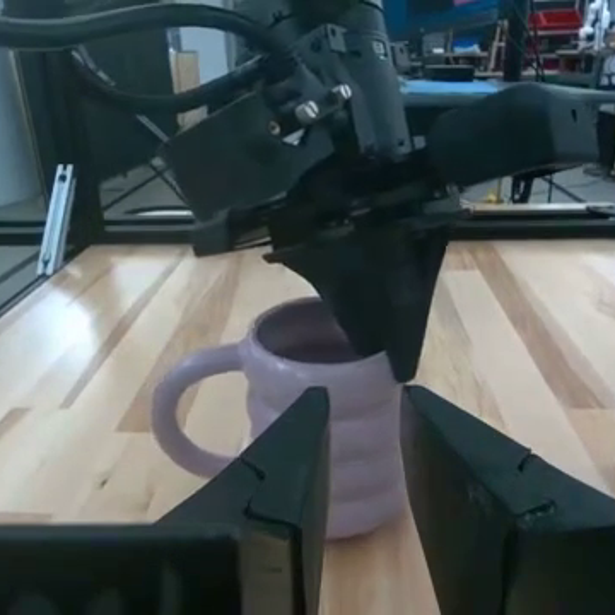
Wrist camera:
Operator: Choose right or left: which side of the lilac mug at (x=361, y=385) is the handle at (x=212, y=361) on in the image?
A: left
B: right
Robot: A
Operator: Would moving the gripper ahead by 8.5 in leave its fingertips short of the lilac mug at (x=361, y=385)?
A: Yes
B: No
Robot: B
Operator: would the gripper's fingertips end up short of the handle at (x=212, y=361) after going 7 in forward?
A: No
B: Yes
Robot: A
